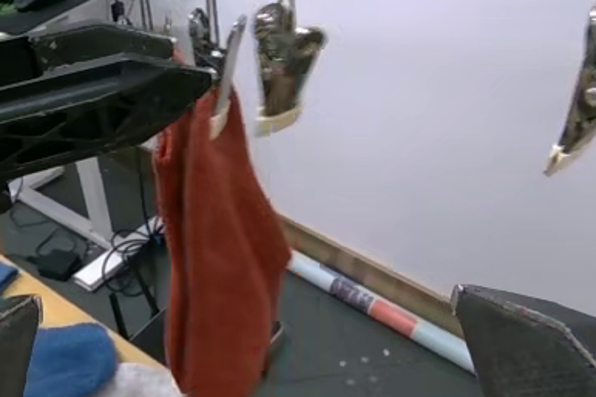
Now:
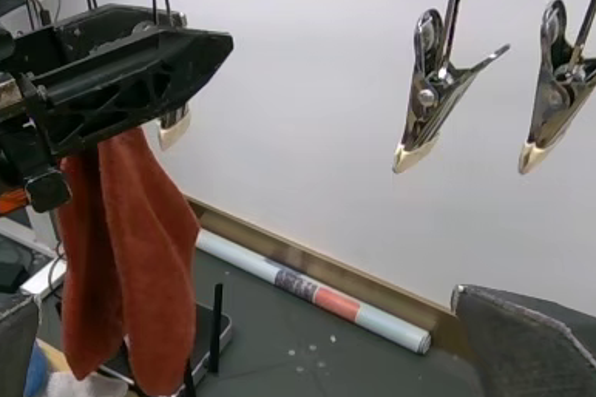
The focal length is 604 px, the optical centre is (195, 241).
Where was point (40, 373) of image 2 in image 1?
[109, 362]
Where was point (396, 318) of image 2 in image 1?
[451, 336]
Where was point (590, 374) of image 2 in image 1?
on the gripper
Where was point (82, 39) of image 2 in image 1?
moved
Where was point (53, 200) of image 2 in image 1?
moved
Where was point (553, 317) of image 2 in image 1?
on the gripper
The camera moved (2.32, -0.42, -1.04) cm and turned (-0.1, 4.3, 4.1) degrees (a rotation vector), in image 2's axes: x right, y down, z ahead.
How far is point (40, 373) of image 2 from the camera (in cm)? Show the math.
Same point in image 1: (109, 362)
Lens distortion: small
Corrected for the turn = (109, 362) rotated by (0.1, -4.3, -4.1) degrees = (71, 370)
Disparity in x = 71 - 40 = 31 px
Pixels from centre = 71 - 195 = -124 px
Depth = (focal length * move right - pixels from centre * move ahead) / disparity = (604 * 2.32 - (-124) * (-1.04)) / 31 = (1401.28 - 128.96) / 31 = 1272.32 / 31 = 41.0 cm
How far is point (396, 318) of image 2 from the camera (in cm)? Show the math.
Same point in image 1: (451, 336)
Lens distortion: small
Corrected for the turn = (451, 336) rotated by (0.1, -4.3, -4.1) degrees = (405, 316)
Disparity in x = 405 - 396 = 9 px, too small to triangulate
Depth by eye ~ 131.8 cm
